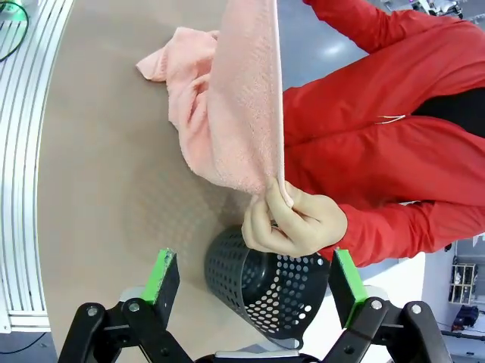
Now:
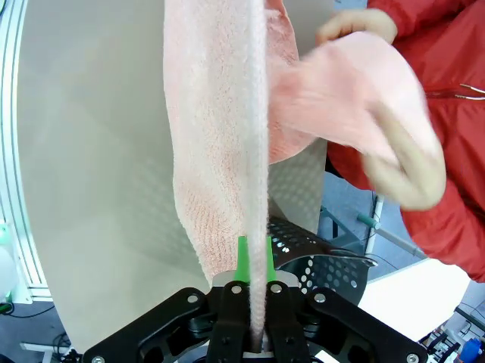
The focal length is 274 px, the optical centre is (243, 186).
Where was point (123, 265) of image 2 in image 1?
[124, 269]
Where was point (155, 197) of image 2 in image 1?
[155, 205]
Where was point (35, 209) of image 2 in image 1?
[47, 210]
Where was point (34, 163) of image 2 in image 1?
[53, 167]
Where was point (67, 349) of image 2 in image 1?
out of view
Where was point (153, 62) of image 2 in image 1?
[158, 102]
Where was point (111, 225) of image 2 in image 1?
[117, 229]
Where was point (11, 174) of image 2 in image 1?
[8, 191]
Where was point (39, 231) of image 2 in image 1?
[46, 232]
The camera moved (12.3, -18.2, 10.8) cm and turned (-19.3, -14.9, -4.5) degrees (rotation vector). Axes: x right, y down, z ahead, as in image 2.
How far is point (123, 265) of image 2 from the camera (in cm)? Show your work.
Match in image 1: (124, 269)
Lens distortion: too large to triangulate
Depth by eye: about 47.8 cm
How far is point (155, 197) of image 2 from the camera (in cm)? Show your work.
Match in image 1: (155, 205)
Lens distortion: small
Corrected for the turn = (155, 205) rotated by (19.3, 14.9, 4.5) degrees = (230, 108)
Shift in y = 108 - 197 = -89 px
Pixels from centre = 108 - 186 = -78 px
Depth = (focal length * move down - pixels from centre * move ahead) / shift = (274 * (-18.2) - (-78) * 10.8) / (-89) = (-4986.8 - (-842.4)) / (-89) = -4144.4 / (-89) = 46.6 cm
